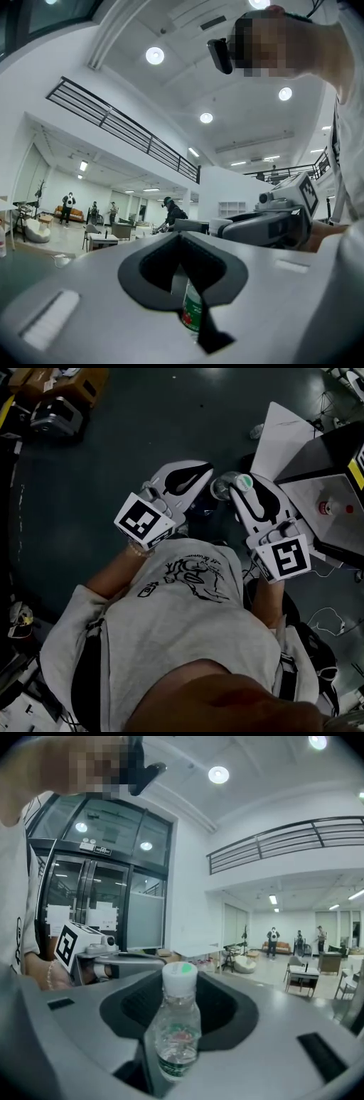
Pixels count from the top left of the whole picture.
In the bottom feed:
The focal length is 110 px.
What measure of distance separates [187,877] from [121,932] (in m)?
2.134

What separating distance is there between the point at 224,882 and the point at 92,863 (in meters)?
3.143

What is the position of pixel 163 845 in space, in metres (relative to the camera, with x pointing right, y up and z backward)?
(-0.550, 2.117, -2.763)

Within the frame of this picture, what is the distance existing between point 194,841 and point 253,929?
20.966ft

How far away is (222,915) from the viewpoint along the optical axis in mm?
3958

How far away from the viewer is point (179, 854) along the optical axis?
8.832 ft

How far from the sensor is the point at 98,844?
5.537 ft

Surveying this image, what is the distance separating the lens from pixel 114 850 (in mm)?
1866

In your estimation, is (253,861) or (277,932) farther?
(277,932)

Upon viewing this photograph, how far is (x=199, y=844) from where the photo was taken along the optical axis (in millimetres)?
3200

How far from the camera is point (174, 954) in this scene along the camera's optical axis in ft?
7.201

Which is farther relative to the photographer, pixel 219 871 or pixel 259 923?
pixel 259 923

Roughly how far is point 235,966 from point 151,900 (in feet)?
11.922

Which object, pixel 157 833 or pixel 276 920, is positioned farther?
pixel 276 920

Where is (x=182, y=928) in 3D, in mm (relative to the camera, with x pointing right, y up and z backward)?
(9, -264, -2698)

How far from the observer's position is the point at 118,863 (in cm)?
197.4

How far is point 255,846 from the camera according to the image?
2176 millimetres
